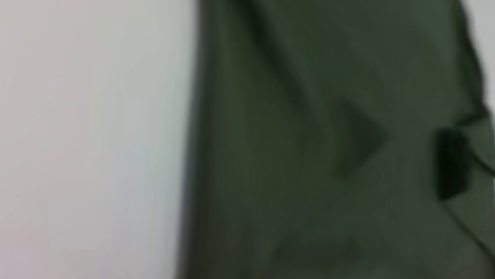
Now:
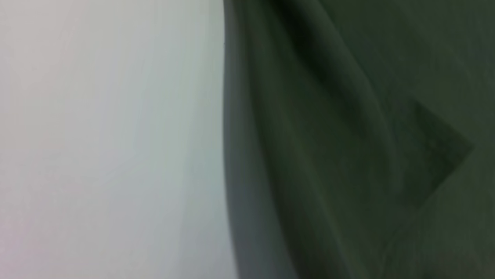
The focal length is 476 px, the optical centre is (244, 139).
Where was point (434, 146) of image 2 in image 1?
[357, 134]
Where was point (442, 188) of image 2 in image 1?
[362, 170]
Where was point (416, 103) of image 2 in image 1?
[344, 98]
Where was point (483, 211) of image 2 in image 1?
[394, 195]
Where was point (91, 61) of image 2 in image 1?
[91, 17]
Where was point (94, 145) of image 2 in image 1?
[90, 85]
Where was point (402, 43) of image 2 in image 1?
[335, 48]
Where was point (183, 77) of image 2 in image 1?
[163, 43]
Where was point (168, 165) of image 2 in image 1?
[148, 112]
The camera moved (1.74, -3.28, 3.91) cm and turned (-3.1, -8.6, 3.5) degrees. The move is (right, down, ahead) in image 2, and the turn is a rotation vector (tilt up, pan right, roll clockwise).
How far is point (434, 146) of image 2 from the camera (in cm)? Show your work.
Match in image 1: (357, 134)
Lens distortion: small
With the camera's turn undone = (357, 134) rotated by (3.1, 8.6, -3.5) degrees = (435, 98)
Disparity in y = 98 - 146 = -48 px
Pixels from centre = 98 - 139 = -41 px
Depth = (focal length * move down - pixels from centre * move ahead) / disparity = (476 * (-3.28) - (-41) * 3.91) / (-48) = (-1561.28 - (-160.31)) / (-48) = -1400.97 / (-48) = 29.2 cm
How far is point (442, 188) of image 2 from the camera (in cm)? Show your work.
Match in image 1: (362, 170)
Lens distortion: small
With the camera's turn undone = (362, 170) rotated by (3.1, 8.6, -3.5) degrees = (442, 135)
Disparity in y = 135 - 188 = -53 px
Pixels from centre = 135 - 139 = -4 px
Depth = (focal length * move down - pixels from centre * move ahead) / disparity = (476 * (-3.28) - (-4) * 3.91) / (-53) = (-1561.28 - (-15.64)) / (-53) = -1545.64 / (-53) = 29.2 cm
